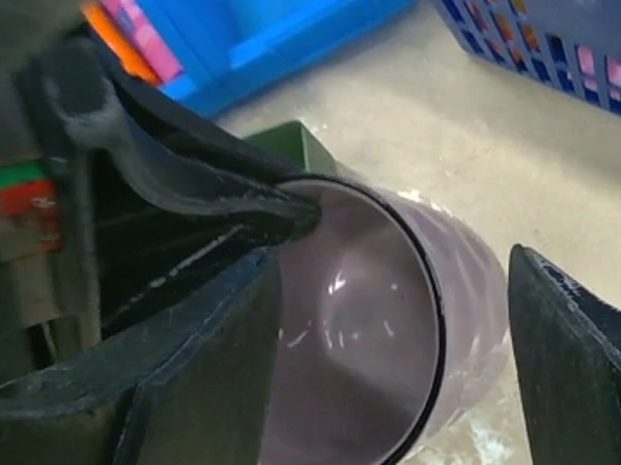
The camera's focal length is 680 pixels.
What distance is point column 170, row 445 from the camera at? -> 83 mm.
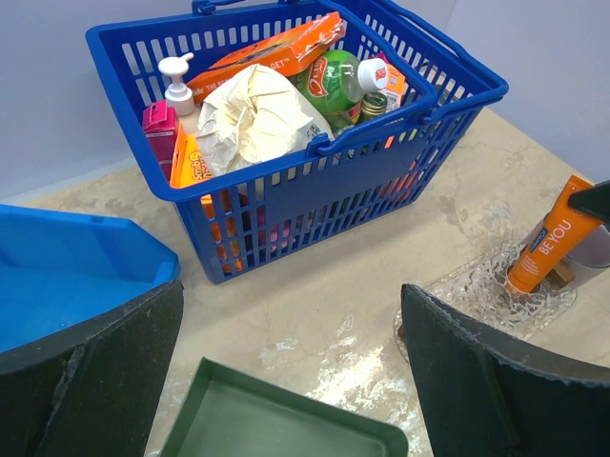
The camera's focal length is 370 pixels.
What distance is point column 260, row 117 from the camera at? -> 319 mm.
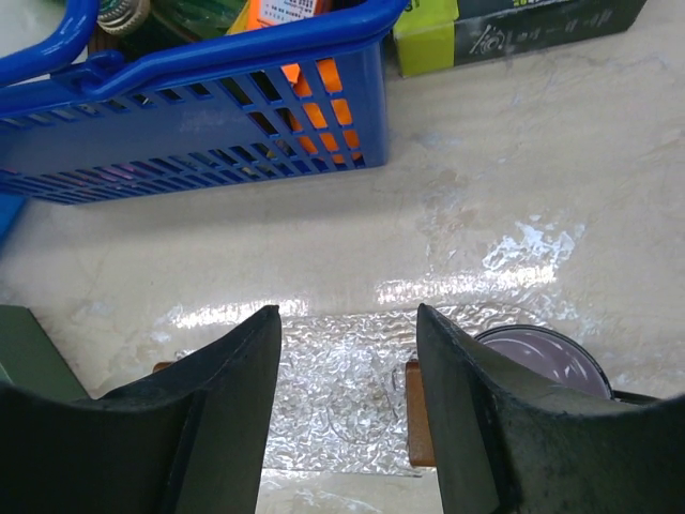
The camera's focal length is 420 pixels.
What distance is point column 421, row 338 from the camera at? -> 135 mm.
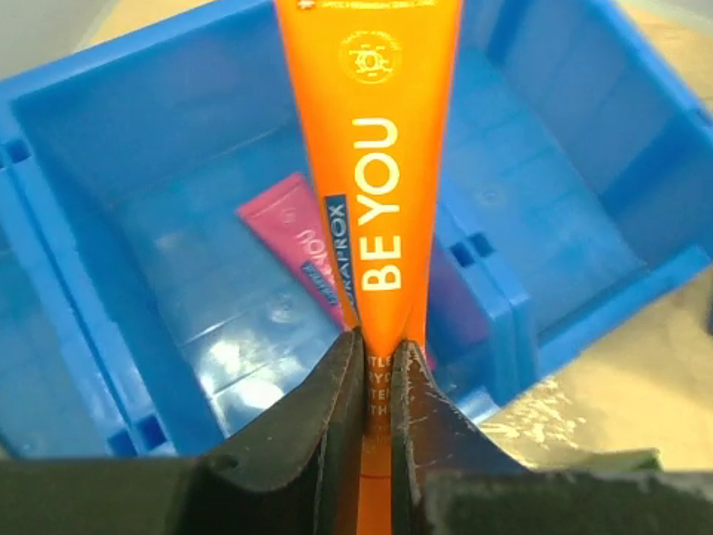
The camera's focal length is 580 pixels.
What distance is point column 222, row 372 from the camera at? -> 338 mm.
